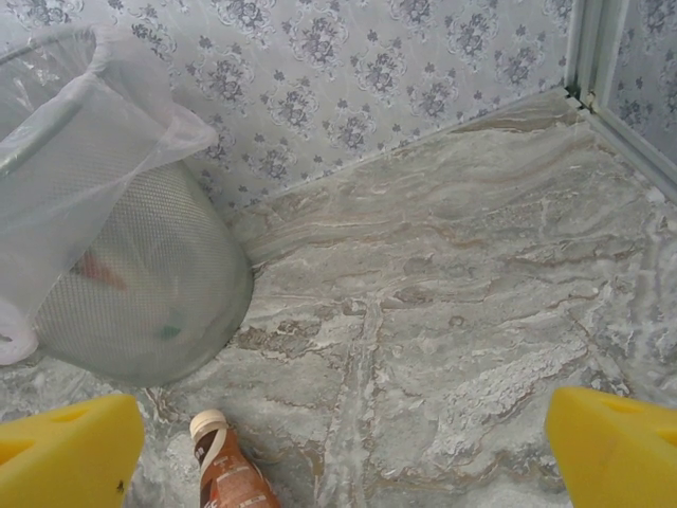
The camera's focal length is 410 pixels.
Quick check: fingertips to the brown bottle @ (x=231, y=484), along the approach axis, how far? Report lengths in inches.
About 5.5in, forward only.
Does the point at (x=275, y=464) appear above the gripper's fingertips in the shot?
No.
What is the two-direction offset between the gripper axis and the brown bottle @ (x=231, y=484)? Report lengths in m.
You'd move 0.084m to the left and 0.221m down.
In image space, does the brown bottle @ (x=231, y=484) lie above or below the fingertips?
The brown bottle @ (x=231, y=484) appears below the fingertips in the photo.
